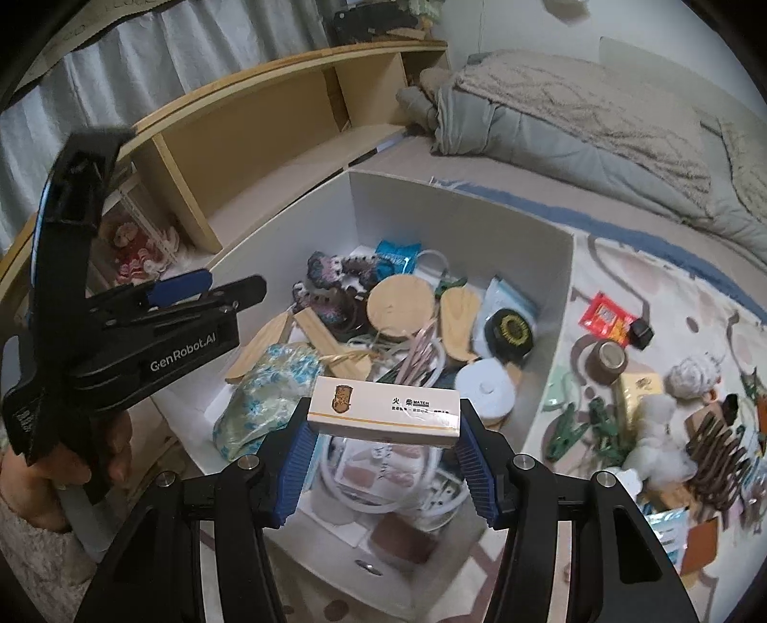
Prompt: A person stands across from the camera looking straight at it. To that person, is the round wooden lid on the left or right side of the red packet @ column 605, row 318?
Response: right

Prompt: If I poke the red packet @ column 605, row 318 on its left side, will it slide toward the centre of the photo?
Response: no

